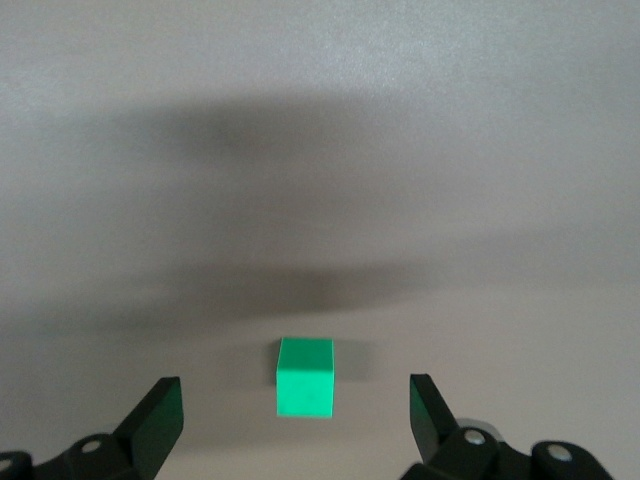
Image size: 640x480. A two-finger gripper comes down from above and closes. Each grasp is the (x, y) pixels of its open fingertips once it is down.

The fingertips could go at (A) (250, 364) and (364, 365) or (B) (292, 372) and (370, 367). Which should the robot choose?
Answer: A

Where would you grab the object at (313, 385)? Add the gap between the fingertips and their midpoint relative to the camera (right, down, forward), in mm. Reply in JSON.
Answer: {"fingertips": [[265, 366], [349, 366]], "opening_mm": 56, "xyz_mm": [-10, 83, 258]}

